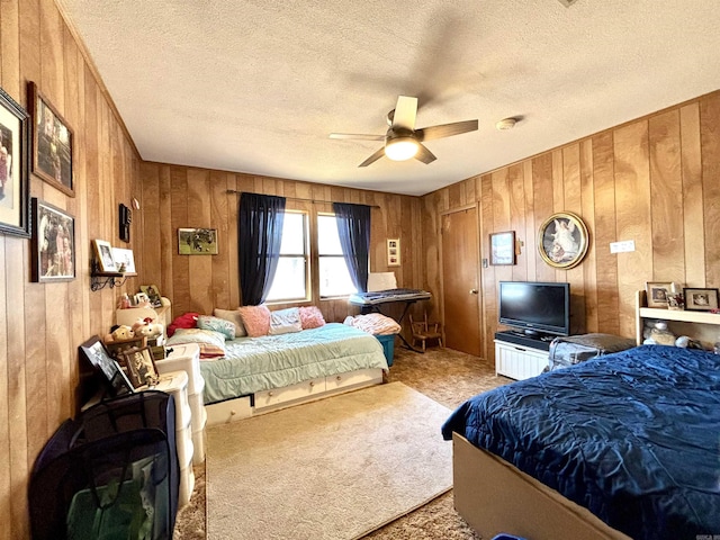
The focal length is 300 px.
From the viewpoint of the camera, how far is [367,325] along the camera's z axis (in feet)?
13.1

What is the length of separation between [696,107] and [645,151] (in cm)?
39

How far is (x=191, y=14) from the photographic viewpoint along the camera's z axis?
1441mm

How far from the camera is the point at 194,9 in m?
1.42

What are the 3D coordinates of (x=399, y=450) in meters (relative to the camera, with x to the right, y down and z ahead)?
(0.29, 1.33, 2.18)

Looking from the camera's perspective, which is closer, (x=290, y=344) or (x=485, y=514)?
(x=485, y=514)

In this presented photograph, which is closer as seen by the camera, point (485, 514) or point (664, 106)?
point (485, 514)

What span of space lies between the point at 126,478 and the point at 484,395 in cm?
162

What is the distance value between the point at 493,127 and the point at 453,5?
1497 millimetres

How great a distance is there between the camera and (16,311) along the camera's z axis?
1.03 m

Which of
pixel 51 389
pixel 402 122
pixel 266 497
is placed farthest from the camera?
pixel 402 122

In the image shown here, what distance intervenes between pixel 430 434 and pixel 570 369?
115cm

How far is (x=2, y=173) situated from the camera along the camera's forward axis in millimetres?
960

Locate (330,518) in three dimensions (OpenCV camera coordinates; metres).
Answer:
(-0.16, 1.33, 1.59)

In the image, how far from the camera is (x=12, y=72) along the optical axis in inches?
41.3

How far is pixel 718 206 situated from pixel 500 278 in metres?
1.99

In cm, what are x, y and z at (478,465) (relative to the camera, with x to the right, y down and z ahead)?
(57, 94, 143)

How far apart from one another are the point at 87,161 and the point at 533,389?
281 cm

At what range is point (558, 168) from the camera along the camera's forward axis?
3250 millimetres

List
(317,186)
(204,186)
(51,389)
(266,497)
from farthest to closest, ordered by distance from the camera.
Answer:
1. (317,186)
2. (204,186)
3. (266,497)
4. (51,389)

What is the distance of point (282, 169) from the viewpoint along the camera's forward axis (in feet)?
12.1

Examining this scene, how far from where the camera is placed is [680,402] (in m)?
1.40

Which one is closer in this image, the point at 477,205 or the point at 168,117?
the point at 168,117
